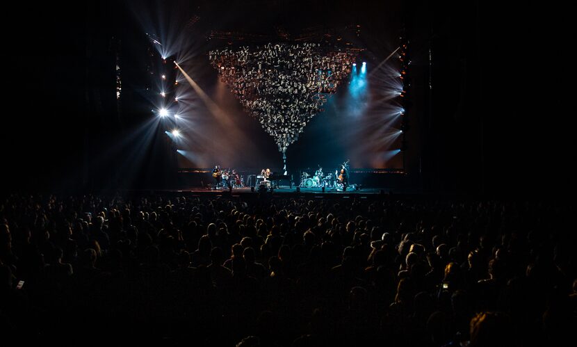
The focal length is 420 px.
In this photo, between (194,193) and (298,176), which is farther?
(298,176)

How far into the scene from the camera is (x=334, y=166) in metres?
28.5

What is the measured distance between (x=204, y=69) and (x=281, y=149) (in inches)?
299

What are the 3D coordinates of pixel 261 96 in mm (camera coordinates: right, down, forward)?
(-1673, -4825, 26250)

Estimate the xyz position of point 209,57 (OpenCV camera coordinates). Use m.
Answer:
(-4.97, -7.31, 26.44)

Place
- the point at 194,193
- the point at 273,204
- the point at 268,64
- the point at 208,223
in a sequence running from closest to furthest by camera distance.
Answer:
the point at 208,223
the point at 273,204
the point at 194,193
the point at 268,64

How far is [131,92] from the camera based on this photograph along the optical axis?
22531mm

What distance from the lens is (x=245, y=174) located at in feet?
94.3

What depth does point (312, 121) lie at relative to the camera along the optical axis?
94.3 ft

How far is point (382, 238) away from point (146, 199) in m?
10.5

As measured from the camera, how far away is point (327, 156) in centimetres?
2877

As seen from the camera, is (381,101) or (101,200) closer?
(101,200)

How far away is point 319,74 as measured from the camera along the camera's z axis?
990 inches

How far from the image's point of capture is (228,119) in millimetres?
29391

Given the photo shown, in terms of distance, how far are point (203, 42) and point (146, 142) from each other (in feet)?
23.6

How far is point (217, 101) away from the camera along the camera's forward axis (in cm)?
2917

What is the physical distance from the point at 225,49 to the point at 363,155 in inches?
434

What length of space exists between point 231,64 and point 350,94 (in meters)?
7.98

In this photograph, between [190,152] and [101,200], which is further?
[190,152]

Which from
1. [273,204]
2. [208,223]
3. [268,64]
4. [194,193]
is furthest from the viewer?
[268,64]

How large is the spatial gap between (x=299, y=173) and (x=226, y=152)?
18.1 ft

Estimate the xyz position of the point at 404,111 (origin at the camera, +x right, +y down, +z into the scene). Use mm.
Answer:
(6014, -3214, 21812)

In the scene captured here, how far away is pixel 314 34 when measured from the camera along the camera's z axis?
23.6m
